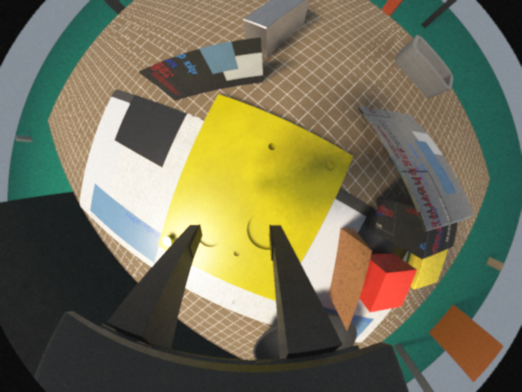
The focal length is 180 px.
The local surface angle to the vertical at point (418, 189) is 52°.
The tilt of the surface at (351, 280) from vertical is 0°.
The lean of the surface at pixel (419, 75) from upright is 0°.
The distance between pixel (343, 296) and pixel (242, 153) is 193 millimeters.
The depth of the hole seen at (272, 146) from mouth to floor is 7 millimeters.
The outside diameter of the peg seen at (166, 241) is 11 millimeters.
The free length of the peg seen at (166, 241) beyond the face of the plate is 10 millimeters.
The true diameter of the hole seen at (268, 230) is 47 millimeters.
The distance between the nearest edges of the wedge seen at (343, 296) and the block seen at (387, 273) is 19 millimeters.
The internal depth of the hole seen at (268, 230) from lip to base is 4 millimeters.
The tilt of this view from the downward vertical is 6°.
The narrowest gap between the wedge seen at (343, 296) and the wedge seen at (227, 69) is 196 millimeters.
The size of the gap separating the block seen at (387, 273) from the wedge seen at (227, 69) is 250 millimeters.
